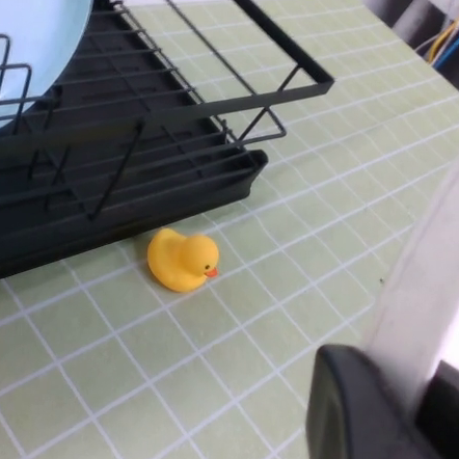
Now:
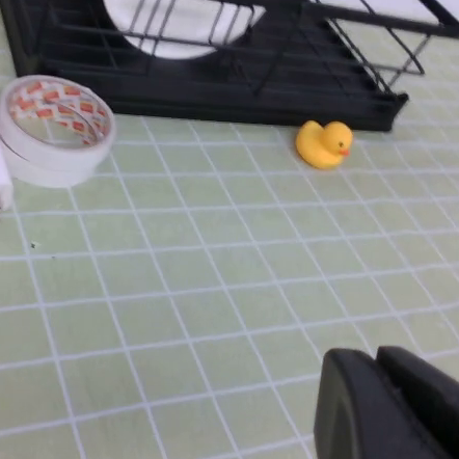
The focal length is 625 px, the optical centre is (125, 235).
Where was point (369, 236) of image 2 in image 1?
[260, 384]
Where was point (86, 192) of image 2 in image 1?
out of view
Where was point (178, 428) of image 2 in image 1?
out of view
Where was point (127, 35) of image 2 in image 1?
out of view
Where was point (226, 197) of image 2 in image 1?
[78, 402]
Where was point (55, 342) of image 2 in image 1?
out of view
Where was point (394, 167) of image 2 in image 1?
[262, 251]
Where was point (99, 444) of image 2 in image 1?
out of view
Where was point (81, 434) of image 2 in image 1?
out of view
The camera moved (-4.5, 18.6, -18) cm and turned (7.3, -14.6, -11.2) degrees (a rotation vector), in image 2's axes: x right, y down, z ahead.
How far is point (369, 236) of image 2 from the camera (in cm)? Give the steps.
In image 1: (260, 384)
Lens distortion: small
Without the rotation = (260, 384) rotated by (-7.3, 14.6, 11.2) degrees = (404, 533)
Shift in y = 533 - 236 = 297 px
Pixels from centre = 533 - 235 = 298 px
Depth = (focal length * move down - pixels from centre * move ahead) / shift = (625 * 18.6 - 298 * (-18)) / 297 = (11625 - (-5364)) / 297 = 16989 / 297 = 57.2 cm
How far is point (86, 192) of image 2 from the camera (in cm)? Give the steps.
In image 1: out of view, so can't triangulate
Depth ~ 49.7 cm
